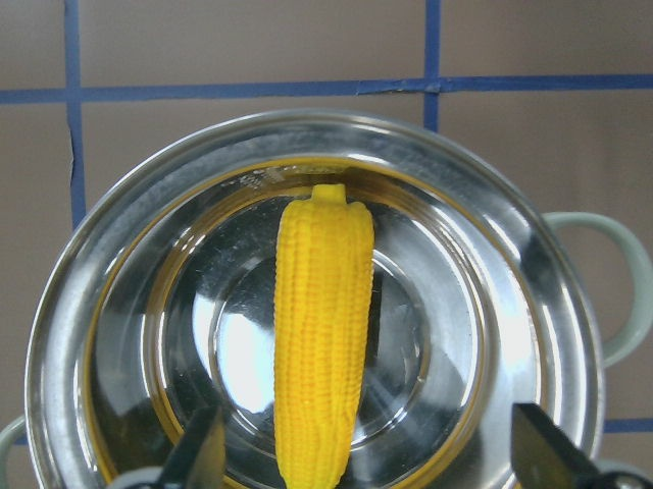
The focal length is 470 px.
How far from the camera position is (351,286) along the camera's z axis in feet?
0.75

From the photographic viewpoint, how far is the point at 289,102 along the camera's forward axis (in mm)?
320

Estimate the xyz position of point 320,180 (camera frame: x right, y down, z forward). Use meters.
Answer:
(-0.004, -0.034, 0.248)

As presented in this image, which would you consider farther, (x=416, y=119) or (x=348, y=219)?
(x=416, y=119)

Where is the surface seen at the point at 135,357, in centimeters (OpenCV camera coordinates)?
(-10.2, 5.9, 25.0)

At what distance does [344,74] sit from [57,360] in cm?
23.8

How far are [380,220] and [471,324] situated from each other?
0.251 ft

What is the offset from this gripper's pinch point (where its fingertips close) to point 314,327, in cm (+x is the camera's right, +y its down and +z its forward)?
(-1.8, -1.9, 6.5)

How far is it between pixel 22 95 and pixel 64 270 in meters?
0.20

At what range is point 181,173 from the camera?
7.87 inches

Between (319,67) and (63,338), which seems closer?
(63,338)

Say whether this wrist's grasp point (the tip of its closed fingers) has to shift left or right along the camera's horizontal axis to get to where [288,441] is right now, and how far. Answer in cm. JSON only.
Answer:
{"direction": "left", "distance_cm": 3.2}

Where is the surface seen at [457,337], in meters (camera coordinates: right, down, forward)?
(0.073, 0.052, 0.268)

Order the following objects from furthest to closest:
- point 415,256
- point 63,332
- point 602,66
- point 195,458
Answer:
point 602,66 → point 415,256 → point 63,332 → point 195,458

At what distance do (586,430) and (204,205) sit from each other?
196 mm

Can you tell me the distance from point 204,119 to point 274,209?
0.10 metres

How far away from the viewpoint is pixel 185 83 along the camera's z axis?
0.32 metres

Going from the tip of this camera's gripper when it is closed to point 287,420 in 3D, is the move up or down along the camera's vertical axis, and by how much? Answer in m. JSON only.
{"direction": "down", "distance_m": 0.029}

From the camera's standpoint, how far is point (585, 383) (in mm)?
193

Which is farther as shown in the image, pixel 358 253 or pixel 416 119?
pixel 416 119

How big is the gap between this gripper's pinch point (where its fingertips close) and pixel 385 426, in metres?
0.14

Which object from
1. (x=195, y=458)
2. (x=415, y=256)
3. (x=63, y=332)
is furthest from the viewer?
(x=415, y=256)

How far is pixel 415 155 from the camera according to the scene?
0.20m

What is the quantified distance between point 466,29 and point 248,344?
0.25 m

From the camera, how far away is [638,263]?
0.20 metres

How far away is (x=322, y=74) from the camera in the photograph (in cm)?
31.9

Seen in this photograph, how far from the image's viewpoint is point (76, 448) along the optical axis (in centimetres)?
20.3
